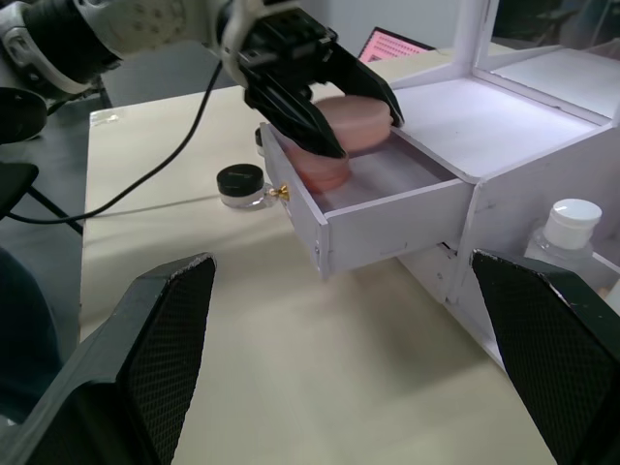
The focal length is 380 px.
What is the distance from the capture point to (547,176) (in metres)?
0.24

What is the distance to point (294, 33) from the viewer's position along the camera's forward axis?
0.24 m

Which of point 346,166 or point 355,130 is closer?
point 355,130

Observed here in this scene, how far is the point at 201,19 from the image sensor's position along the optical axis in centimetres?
26.3

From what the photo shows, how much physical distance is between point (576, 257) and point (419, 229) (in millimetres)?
87

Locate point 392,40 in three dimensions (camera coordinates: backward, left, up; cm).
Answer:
(-115.9, -25.3, 57.7)

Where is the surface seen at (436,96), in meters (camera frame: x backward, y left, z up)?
(-0.332, -0.111, 0.116)

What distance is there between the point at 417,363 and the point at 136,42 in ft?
0.98

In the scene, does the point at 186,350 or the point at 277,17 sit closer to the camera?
the point at 186,350

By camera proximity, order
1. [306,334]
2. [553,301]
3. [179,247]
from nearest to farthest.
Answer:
1. [553,301]
2. [306,334]
3. [179,247]

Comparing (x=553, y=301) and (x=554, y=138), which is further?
(x=554, y=138)

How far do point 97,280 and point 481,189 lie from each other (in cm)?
32.5

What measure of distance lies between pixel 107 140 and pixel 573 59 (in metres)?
0.60

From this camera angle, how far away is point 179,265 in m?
0.08

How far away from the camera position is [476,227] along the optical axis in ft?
0.80

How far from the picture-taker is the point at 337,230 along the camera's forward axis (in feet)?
0.71

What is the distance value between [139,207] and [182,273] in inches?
15.25

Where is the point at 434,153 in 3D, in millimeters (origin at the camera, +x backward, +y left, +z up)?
(-251, -82, 49)

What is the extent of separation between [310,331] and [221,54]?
0.21m

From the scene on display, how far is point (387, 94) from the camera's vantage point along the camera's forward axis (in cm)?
25.8

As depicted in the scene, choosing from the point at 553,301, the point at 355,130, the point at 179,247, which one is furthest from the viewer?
the point at 179,247

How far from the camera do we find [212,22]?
0.848 ft

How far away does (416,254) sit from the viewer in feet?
0.99
